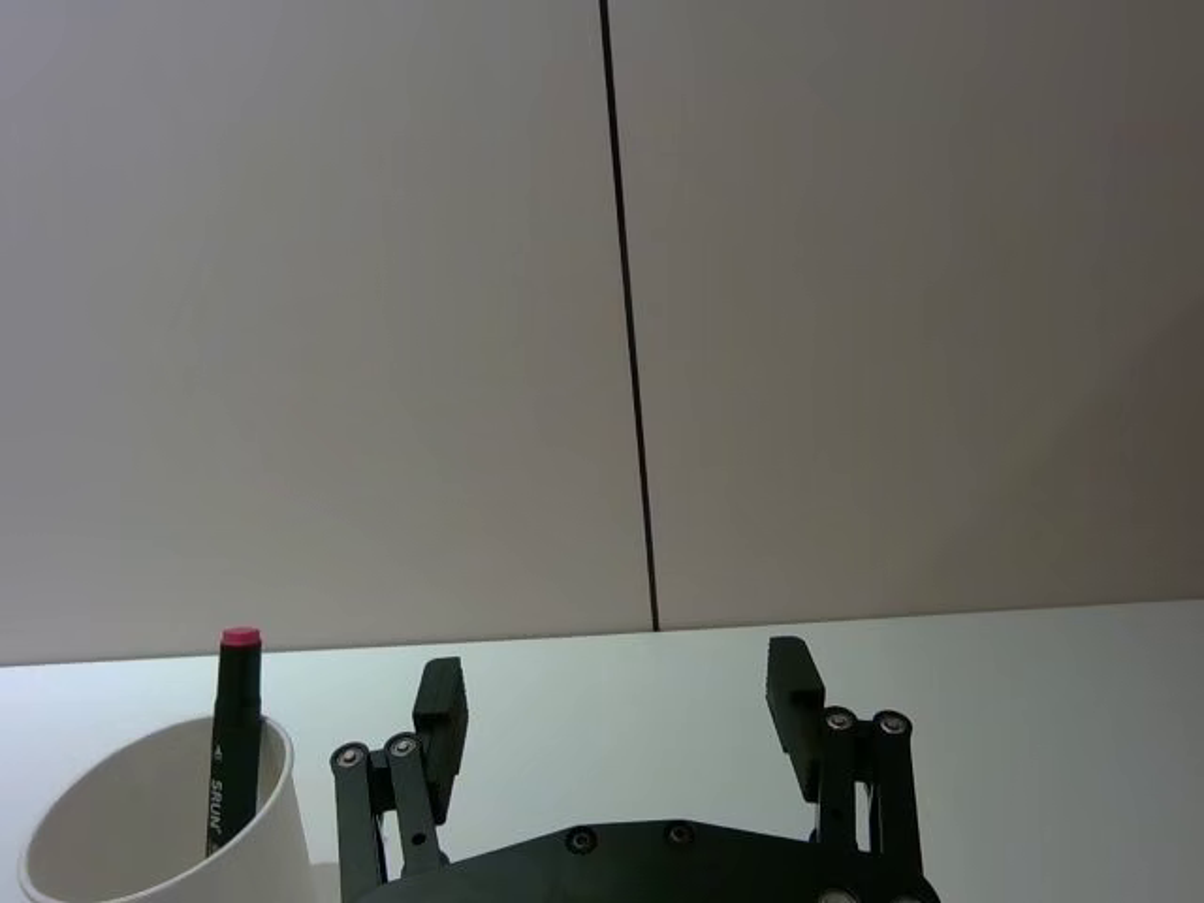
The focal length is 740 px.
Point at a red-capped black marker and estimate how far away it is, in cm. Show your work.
Position in the image: (236, 710)
Endpoints: (213, 740), (258, 742)
Span in the image = √((258 − 213)² + (742 − 740)²) = 45 px
True span ≈ 1.7 cm
Depth = focal length × true span / span in the image = 740 × 1.7 / 45 = 28.0 cm
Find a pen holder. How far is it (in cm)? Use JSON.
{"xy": [123, 836], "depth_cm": 29.3}
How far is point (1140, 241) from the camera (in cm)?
39.1
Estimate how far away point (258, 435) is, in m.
0.473
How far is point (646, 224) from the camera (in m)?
0.407
